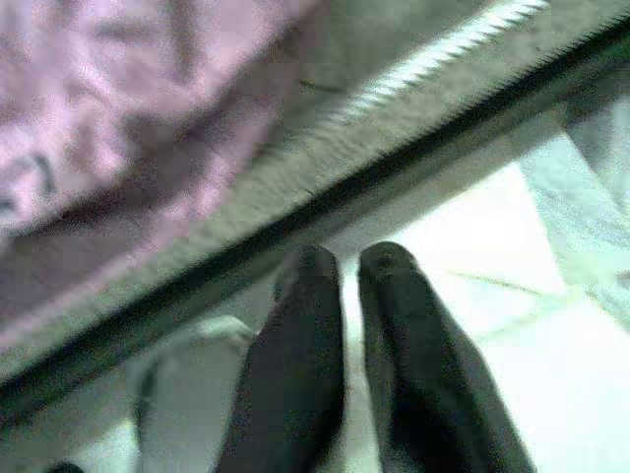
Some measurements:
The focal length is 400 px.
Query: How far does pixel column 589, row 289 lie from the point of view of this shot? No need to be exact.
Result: About 53 centimeters.
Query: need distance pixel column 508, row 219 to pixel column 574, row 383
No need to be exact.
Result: I'd say 22 centimeters.
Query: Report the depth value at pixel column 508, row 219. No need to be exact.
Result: The depth is 55 centimeters.
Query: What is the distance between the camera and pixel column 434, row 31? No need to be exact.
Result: It's about 18 centimeters away.
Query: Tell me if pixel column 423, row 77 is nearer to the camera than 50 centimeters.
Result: yep
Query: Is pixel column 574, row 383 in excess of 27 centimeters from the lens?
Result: yep
